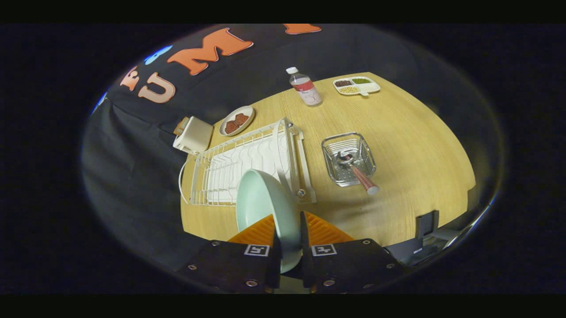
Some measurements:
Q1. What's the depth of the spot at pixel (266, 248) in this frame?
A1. Roughly 7.4 cm.

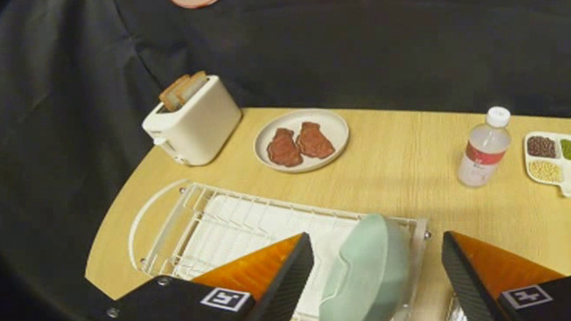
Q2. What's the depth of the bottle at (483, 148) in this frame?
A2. Roughly 30.4 cm.

